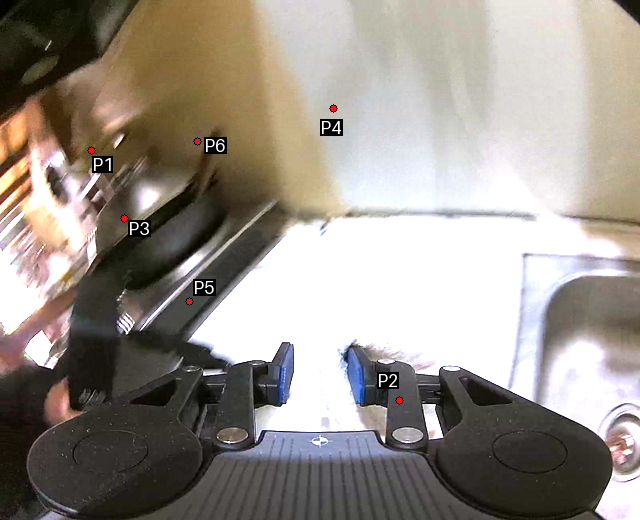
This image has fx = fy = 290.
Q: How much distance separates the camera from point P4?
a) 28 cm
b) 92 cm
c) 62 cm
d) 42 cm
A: d
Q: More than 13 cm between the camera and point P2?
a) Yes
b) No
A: b
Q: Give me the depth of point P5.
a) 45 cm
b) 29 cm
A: a
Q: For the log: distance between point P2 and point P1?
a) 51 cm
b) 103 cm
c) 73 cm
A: b
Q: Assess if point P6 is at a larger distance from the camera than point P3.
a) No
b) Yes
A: b
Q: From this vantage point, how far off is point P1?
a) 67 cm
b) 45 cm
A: a
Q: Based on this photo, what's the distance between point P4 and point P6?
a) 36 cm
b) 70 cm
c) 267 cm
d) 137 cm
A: a
